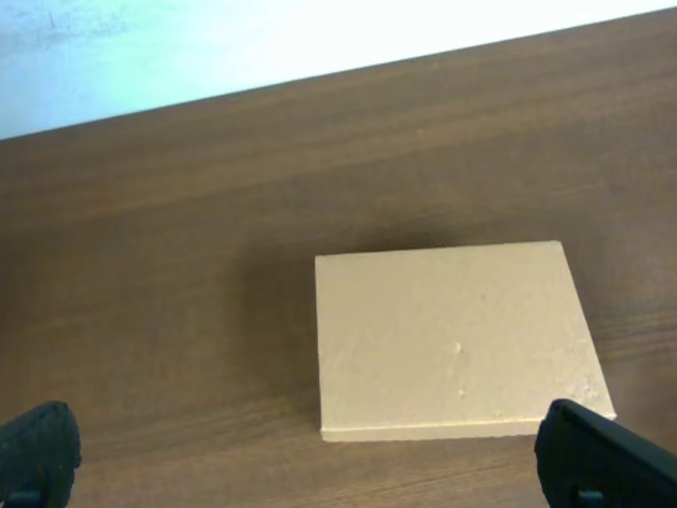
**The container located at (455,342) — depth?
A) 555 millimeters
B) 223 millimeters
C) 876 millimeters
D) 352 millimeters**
D)

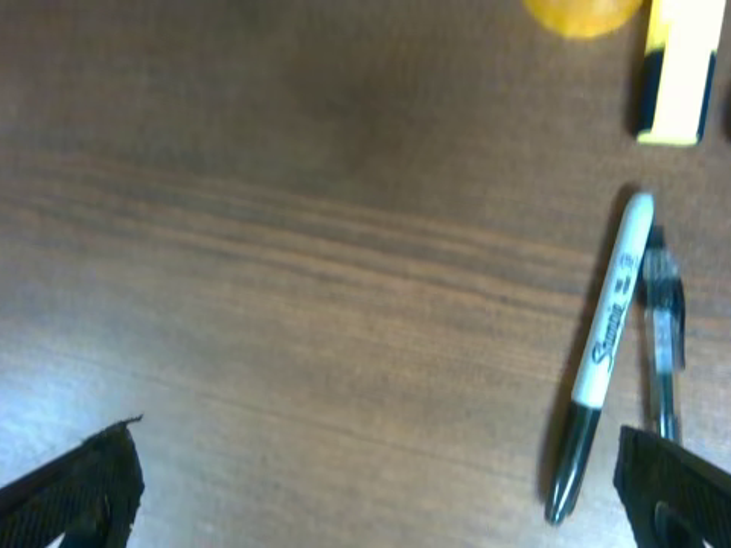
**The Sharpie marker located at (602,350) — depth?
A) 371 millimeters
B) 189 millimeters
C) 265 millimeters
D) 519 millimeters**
B)

